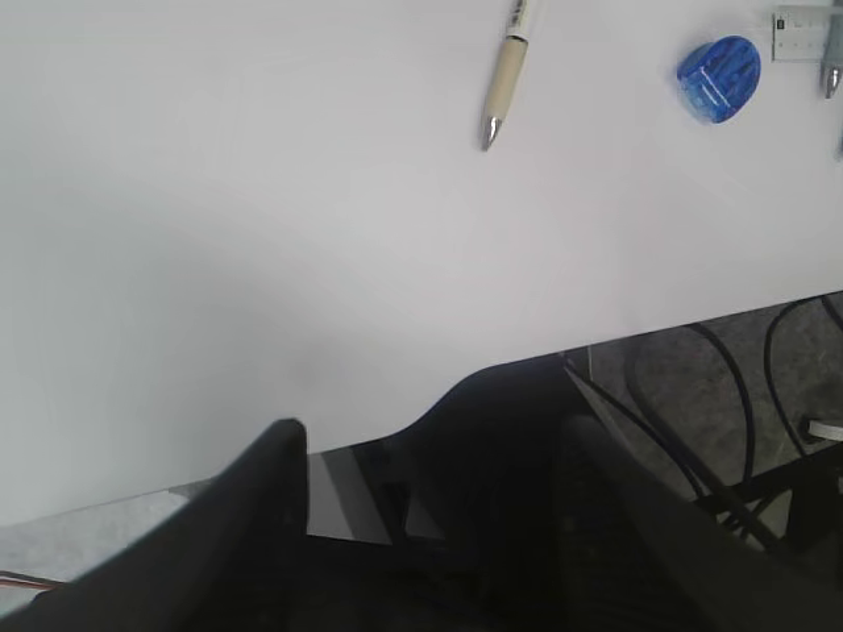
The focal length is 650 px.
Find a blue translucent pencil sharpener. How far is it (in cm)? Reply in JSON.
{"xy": [718, 78], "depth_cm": 34.0}
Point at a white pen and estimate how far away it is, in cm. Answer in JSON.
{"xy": [514, 49], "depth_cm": 31.4}
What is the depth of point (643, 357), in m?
1.204
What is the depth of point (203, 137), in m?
0.290
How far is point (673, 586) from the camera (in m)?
0.070
